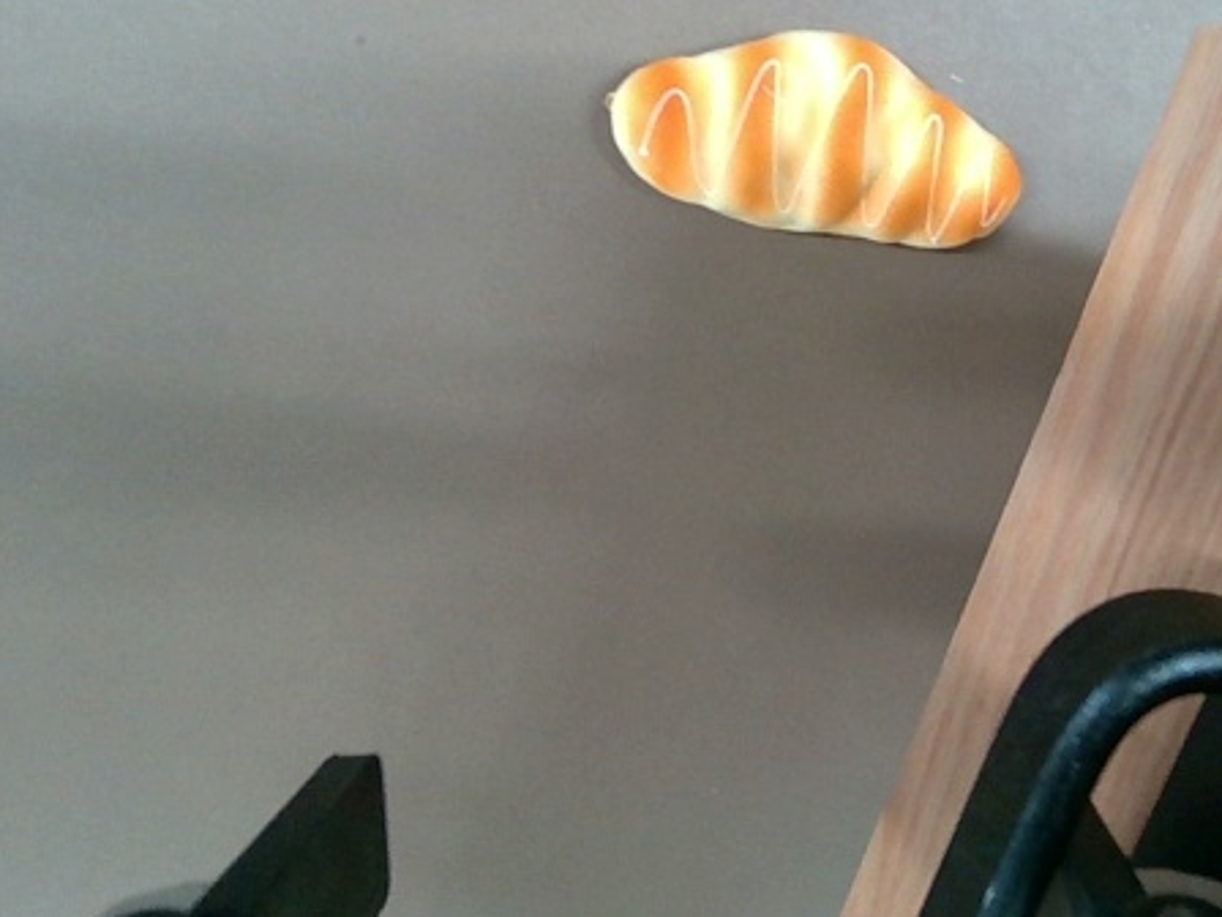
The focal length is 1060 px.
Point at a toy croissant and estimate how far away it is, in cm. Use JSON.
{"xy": [814, 140], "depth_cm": 32.0}
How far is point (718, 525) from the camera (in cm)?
39.1
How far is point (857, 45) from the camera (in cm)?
32.6
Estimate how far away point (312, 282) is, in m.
0.350
